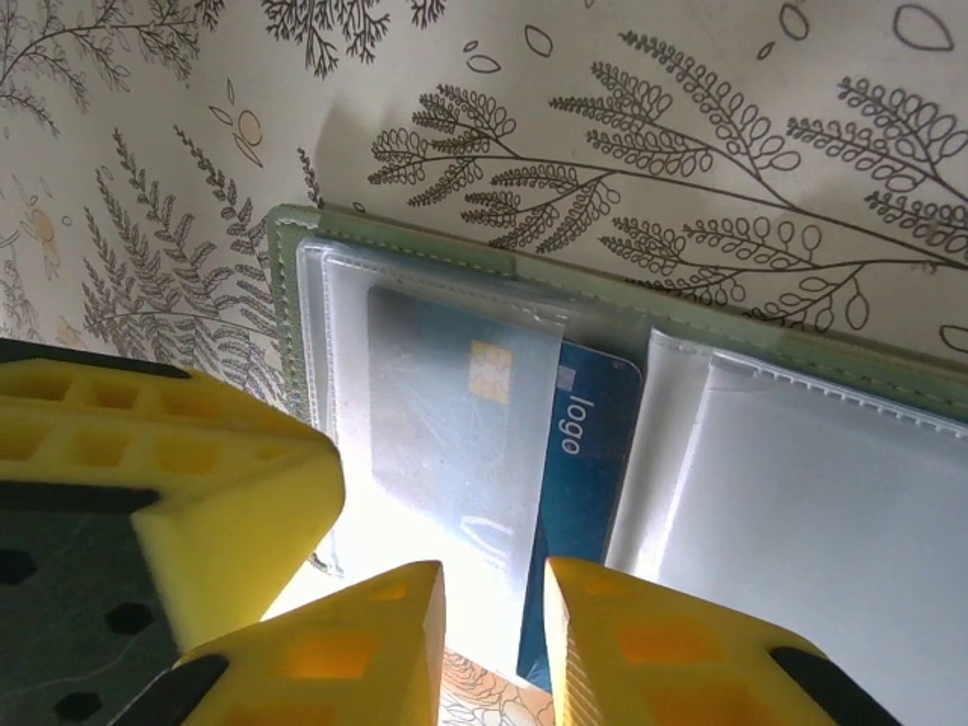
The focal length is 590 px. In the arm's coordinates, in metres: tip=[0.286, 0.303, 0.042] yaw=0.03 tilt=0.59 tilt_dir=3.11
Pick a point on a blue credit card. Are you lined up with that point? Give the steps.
Blue credit card: pixel (599, 386)
Going straight down, the gripper lands at: (560, 513)
Offset right in the image ≈ 0.007 m
Offset up in the image ≈ 0.028 m
Image right, in the arm's axes = (cos(yaw), sin(yaw)) = (cos(0.03), sin(0.03)) = (1.000, 0.030)
Image up, in the arm's axes = (-sin(yaw), cos(yaw)) = (-0.030, 1.000)
Move = offset right × image right + offset up × image up = 0.007 × (1.000, 0.030) + 0.028 × (-0.030, 1.000) = (0.006, 0.028) m
Goal = tip + move = (0.286, 0.303) + (0.006, 0.028) = (0.292, 0.331) m
Length of the move = √(0.006² + 0.028²) = 0.029 m
Lined up (within 0.02 m)? 0.029 ≥ 0.02, so no
